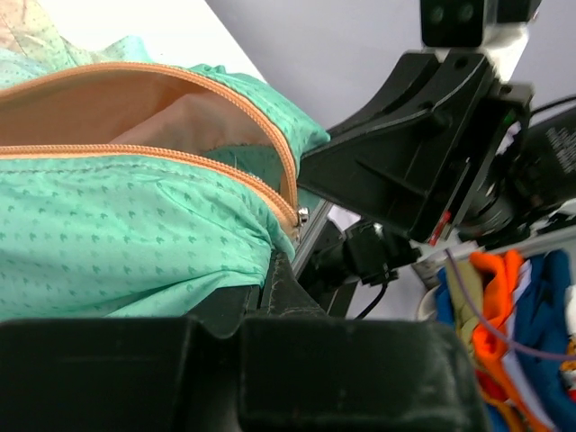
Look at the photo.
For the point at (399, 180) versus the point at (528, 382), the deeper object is the point at (528, 382).
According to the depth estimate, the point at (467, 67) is 17.9 cm from the camera.
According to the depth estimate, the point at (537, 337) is 57.3 cm from the camera.
